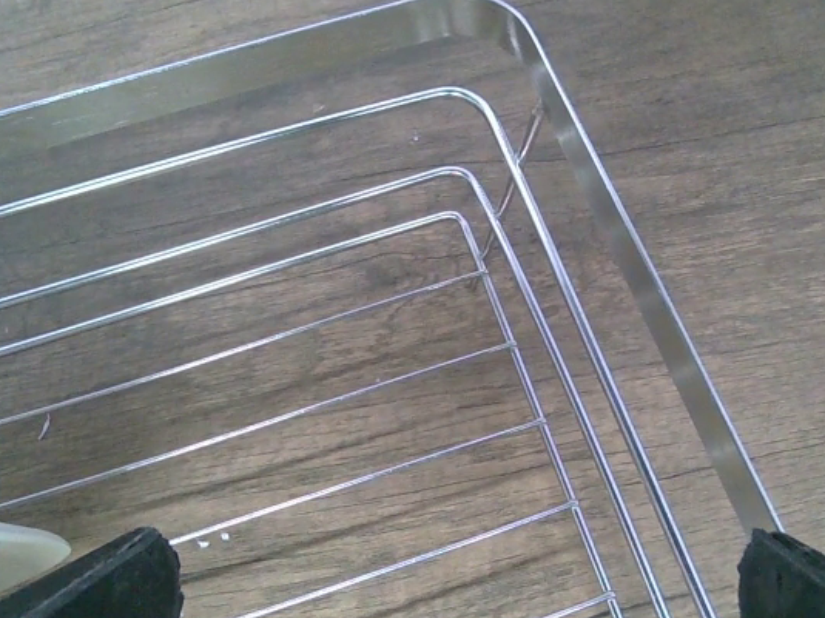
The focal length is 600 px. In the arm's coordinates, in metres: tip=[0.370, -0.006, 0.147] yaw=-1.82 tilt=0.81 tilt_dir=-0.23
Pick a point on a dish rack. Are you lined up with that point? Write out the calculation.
Dish rack: at (261, 347)
Spot straight below the gripper: (464, 577)
Gap right in the image ≈ -0.083 m
Gap up in the image ≈ 0.088 m
Image right, in the arm's axes = (cos(yaw), sin(yaw)) = (cos(-1.82), sin(-1.82)) = (-0.247, -0.969)
Image up, in the arm's axes = (-sin(yaw), cos(yaw)) = (0.969, -0.247)
Move = gap right * image right + gap up * image up = -0.083 * (-0.247, -0.969) + 0.088 * (0.969, -0.247) = (0.106, 0.059) m
Goal = tip + move = (0.370, -0.006) + (0.106, 0.059) = (0.476, 0.053) m
Distance to move = sqrt(0.106^2 + 0.059^2) = 0.121 m
Lined up (within 0.02 m)? 0.121 >= 0.02, so no
